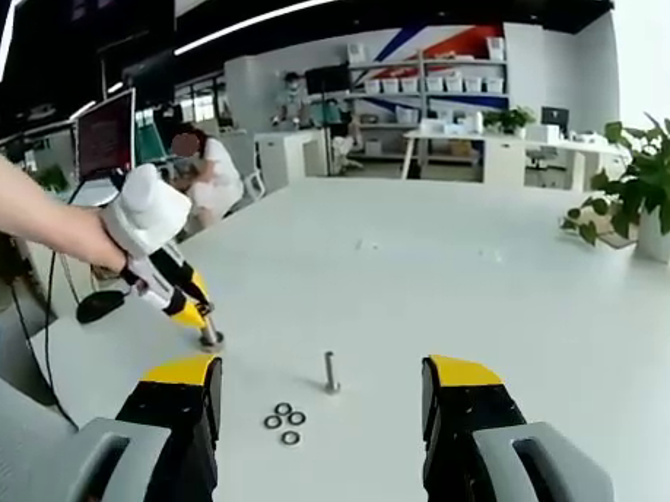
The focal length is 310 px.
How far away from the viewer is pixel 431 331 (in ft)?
1.346

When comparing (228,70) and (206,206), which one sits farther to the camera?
(228,70)

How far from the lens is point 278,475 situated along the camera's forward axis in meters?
0.236

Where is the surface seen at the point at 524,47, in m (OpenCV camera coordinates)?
(3.284, -3.270, 3.571)

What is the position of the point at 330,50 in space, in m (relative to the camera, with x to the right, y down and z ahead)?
(-0.028, -3.844, 5.024)

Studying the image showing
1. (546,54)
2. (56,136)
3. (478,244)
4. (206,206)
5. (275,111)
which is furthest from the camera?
(275,111)

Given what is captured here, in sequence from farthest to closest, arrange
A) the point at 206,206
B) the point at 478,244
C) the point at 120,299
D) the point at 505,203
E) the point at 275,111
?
the point at 275,111, the point at 206,206, the point at 505,203, the point at 478,244, the point at 120,299

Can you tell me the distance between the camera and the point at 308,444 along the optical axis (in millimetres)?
270

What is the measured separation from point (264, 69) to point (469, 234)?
6.372 meters

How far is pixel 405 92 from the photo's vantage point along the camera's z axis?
4838 mm

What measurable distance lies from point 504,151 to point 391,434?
2928 millimetres

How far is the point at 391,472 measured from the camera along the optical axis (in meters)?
0.233

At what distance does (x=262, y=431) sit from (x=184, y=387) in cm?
25.4

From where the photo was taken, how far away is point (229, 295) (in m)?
0.529

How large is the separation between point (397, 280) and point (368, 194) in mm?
551

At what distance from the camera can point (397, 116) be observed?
5.136 m

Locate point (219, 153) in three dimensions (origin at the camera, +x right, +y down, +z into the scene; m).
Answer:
(-0.913, -0.763, 2.235)

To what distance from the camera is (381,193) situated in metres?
1.032

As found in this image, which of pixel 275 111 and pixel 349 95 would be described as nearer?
pixel 349 95

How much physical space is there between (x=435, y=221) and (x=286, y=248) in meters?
0.389

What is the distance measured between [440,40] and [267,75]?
140.05 inches

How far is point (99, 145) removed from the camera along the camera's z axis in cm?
65.9

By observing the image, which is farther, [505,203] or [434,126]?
[434,126]
